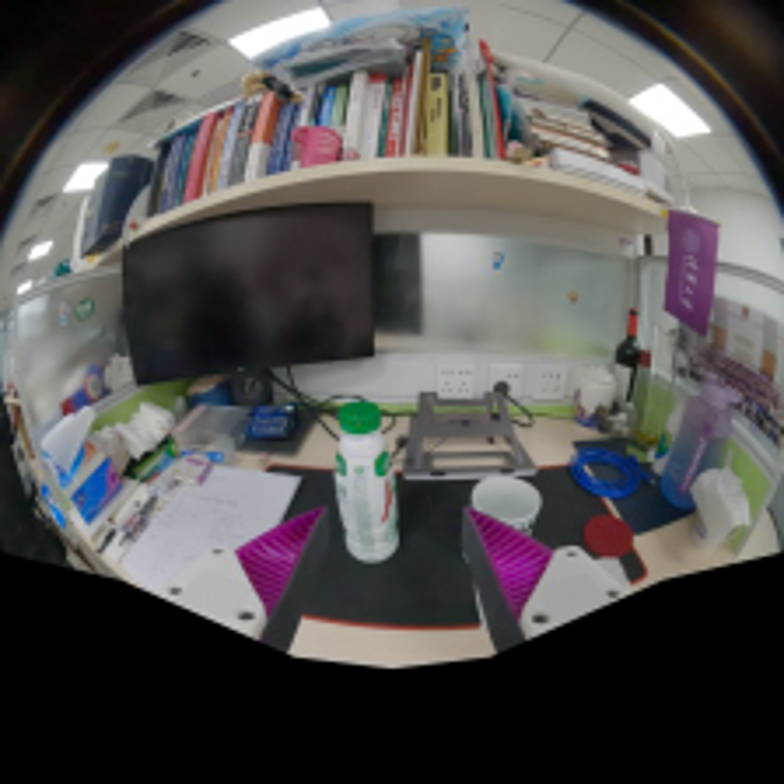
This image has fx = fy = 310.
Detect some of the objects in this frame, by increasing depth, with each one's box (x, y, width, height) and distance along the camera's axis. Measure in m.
white bottle: [336, 402, 63, 162]; 0.274 m
black desk mat: [273, 466, 375, 160]; 0.294 m
red round lid: [584, 514, 50, 42]; 0.303 m
white cup: [472, 476, 70, 56]; 0.328 m
white paper sheet: [122, 466, 179, 126]; 0.393 m
blue cable coil: [570, 448, 81, 52]; 0.436 m
black monitor: [122, 203, 252, 182]; 0.537 m
dark wine bottle: [616, 308, 24, 94]; 0.546 m
gray laptop stand: [402, 392, 134, 88]; 0.646 m

